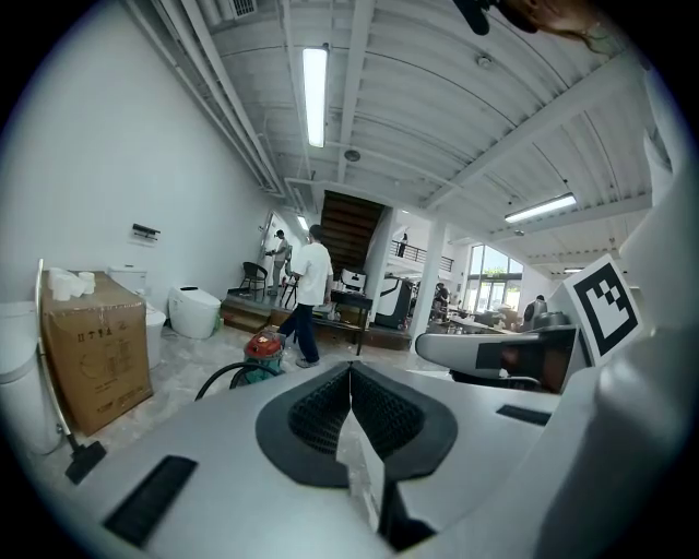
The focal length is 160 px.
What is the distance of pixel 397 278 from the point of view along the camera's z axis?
3282 millimetres

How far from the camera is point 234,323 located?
2064 millimetres

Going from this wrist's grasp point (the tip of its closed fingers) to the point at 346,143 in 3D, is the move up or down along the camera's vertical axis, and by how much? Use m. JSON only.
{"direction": "up", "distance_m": 1.834}

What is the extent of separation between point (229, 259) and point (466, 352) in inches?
130.45

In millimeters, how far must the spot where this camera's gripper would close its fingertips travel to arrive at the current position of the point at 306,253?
1661

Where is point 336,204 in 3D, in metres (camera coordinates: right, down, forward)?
(-0.249, -1.658, 3.343)

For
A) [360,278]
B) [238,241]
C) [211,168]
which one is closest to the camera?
[211,168]

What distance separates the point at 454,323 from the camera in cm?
308.1

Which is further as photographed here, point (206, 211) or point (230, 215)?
point (230, 215)

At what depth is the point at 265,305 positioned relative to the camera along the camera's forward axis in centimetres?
273.1

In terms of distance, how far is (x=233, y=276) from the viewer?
9.112ft

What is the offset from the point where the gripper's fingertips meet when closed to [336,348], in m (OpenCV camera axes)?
(-0.182, 0.947, 2.259)

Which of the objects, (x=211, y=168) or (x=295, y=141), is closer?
(x=211, y=168)

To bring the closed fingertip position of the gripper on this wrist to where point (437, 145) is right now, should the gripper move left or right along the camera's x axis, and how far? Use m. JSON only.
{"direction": "right", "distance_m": 1.090}

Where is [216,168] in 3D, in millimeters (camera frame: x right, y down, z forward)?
(-1764, -1523, 1603)

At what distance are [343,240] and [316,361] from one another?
126.43 inches

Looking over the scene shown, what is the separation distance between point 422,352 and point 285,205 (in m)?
4.672

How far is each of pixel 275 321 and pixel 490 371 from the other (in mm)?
2917

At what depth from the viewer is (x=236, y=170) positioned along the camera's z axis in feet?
6.584

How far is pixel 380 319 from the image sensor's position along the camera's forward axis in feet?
10.616

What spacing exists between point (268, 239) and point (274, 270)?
2.664ft

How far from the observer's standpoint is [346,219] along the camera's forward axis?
11.877 ft

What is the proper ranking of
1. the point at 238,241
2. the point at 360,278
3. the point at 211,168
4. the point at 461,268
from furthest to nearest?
the point at 461,268
the point at 360,278
the point at 238,241
the point at 211,168

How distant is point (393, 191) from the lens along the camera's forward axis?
274.1 cm

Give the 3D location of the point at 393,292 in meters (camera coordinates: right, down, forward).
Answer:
(0.908, 0.203, 3.262)

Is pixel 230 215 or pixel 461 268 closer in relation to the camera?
pixel 230 215

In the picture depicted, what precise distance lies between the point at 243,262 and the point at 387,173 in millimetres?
3182
